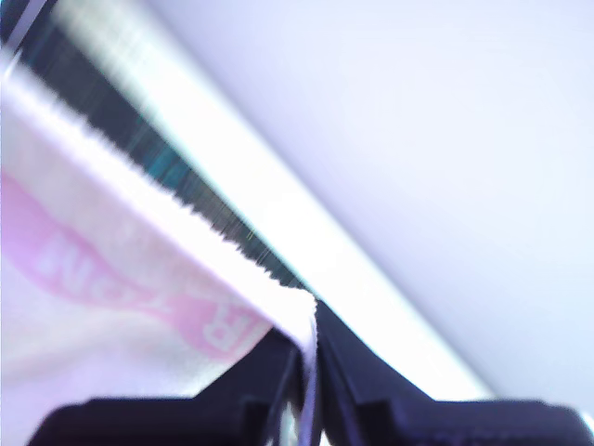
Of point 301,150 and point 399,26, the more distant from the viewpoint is point 301,150.
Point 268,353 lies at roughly four inches from the camera.
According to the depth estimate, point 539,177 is ten inches from the camera.
